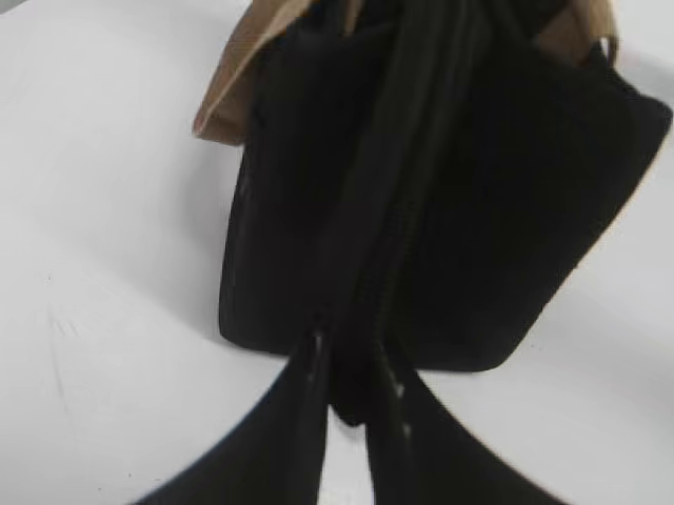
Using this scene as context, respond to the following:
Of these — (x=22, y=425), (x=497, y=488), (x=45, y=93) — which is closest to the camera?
(x=497, y=488)

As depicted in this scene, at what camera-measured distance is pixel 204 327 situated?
224 mm

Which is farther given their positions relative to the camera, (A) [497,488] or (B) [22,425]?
(B) [22,425]

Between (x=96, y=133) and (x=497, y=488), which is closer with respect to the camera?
(x=497, y=488)

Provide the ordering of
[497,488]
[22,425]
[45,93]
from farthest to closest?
[45,93] > [22,425] > [497,488]

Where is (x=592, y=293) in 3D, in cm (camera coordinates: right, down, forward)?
(13.0, 2.8, 26.8)

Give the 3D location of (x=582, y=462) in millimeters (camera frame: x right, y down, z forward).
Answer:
(104, 96, 224)

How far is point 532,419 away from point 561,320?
0.176ft

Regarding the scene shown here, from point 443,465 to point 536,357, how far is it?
19.2 cm

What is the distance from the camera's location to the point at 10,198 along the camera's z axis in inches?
9.28

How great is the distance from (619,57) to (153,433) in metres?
0.375

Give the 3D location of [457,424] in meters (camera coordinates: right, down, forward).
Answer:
(0.018, 0.029, 0.081)

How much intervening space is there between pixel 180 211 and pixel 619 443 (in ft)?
0.744

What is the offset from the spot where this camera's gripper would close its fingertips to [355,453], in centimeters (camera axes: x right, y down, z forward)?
(0.4, 5.5, 9.0)

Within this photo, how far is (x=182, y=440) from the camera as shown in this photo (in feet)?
0.661

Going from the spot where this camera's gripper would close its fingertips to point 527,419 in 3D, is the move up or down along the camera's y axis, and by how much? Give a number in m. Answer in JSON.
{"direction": "down", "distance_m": 0.047}

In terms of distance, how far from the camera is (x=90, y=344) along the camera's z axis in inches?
8.36

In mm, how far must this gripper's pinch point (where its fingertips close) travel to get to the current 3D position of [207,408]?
110

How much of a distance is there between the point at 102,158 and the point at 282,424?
0.217 meters

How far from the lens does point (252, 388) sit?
0.704 feet

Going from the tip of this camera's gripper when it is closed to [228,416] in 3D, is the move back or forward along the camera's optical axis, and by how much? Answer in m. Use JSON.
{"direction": "forward", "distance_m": 0.088}

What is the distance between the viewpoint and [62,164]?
0.818 ft

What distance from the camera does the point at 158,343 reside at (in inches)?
8.54

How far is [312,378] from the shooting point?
0.095 m

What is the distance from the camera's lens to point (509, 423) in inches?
8.90

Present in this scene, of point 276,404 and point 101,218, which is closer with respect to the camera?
point 276,404

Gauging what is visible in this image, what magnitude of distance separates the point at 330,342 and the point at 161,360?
5.17 inches
